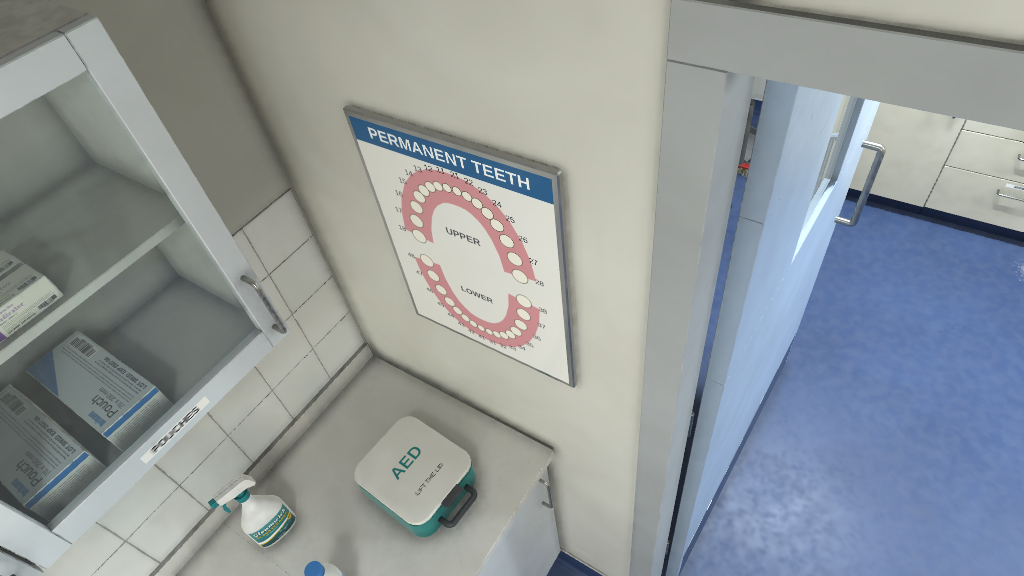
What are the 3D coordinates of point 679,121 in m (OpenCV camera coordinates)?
(0.199, -0.198, 0.757)

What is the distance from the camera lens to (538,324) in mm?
1265

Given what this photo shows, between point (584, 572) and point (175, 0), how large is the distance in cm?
213.0

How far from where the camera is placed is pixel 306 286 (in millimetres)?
1627

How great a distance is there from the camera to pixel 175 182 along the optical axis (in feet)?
2.912

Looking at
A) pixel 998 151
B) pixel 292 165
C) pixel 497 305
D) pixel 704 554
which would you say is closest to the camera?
pixel 497 305

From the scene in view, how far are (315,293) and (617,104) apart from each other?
1103 mm

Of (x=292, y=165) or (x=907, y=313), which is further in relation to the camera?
(x=907, y=313)

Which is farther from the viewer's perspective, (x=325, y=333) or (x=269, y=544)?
(x=325, y=333)

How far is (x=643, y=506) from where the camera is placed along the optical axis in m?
1.601

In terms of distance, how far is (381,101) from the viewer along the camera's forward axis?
3.521ft

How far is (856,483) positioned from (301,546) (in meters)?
2.025

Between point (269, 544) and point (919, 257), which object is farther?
point (919, 257)

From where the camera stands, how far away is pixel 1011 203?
2.940m

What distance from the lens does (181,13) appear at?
1.131 meters

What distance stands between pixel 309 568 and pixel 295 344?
0.567 m

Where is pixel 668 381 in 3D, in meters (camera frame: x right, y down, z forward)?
(0.283, 0.169, 1.152)

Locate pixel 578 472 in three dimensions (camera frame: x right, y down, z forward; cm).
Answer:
(18.0, 49.8, 171.7)

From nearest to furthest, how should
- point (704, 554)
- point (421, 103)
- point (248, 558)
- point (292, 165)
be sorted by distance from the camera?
point (421, 103), point (292, 165), point (248, 558), point (704, 554)

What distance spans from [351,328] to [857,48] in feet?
4.969

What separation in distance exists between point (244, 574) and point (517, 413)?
2.540 ft

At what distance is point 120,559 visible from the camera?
1431 mm

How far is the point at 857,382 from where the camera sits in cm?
270.6
